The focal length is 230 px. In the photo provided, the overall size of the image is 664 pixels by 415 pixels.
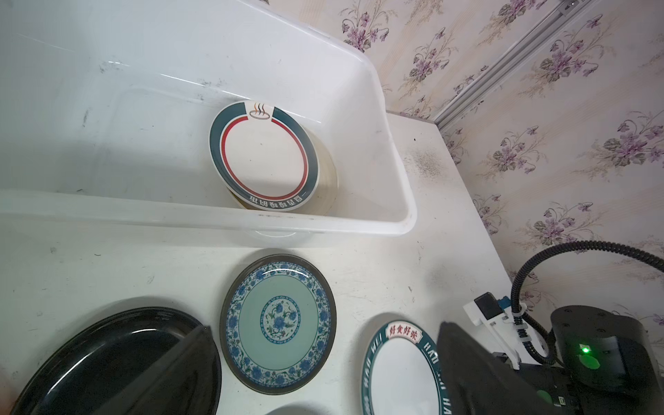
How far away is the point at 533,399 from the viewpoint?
5.9 centimetres

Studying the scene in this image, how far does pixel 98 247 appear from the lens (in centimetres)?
25.3

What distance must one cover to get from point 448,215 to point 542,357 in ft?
1.072

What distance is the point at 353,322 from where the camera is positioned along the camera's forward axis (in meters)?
0.354

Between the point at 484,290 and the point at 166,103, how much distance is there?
2.333ft

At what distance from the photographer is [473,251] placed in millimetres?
573

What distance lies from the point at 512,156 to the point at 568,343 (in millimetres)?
541

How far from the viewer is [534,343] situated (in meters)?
0.313

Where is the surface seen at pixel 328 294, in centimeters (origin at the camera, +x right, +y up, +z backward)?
(0.0, -12.2, -33.8)

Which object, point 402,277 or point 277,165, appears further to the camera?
point 402,277

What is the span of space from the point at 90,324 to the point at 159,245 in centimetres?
8.8

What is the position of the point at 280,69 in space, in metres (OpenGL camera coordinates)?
(-0.080, 0.216, -0.397)

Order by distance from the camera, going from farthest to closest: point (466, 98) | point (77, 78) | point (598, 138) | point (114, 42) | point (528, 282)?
1. point (466, 98)
2. point (528, 282)
3. point (598, 138)
4. point (114, 42)
5. point (77, 78)

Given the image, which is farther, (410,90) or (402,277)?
(410,90)

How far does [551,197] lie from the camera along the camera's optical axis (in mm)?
592

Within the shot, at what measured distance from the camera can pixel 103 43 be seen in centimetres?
32.1

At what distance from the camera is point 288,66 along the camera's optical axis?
394mm
